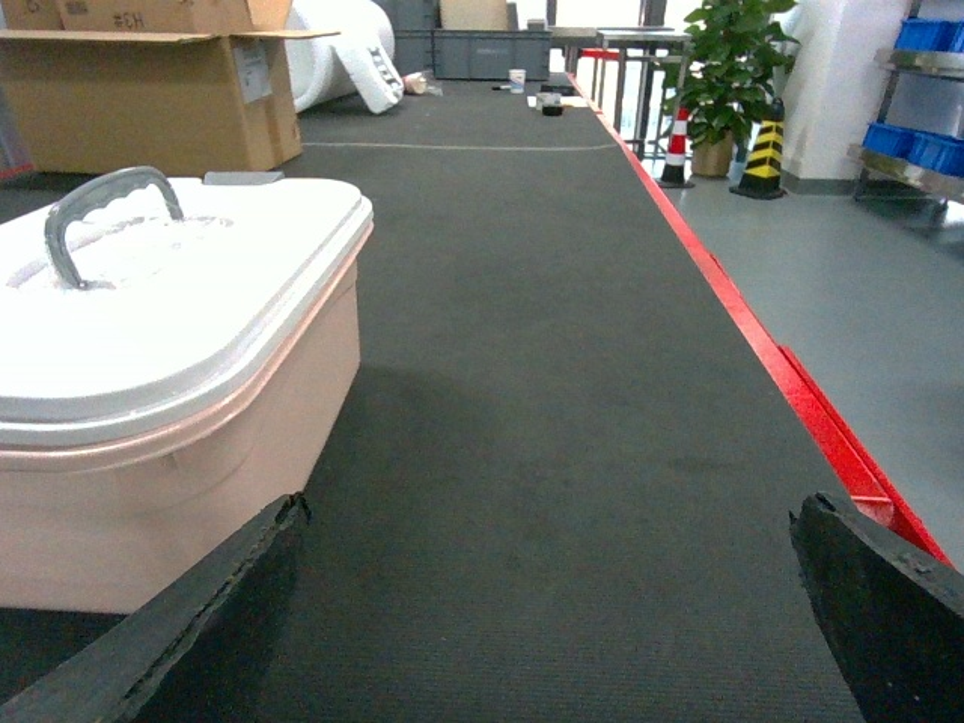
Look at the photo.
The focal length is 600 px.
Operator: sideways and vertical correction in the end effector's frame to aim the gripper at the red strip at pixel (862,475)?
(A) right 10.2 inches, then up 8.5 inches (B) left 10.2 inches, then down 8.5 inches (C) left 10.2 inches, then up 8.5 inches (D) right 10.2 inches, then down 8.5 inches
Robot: D
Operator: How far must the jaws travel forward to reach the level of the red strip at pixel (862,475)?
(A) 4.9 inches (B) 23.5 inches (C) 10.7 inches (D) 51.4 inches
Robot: C
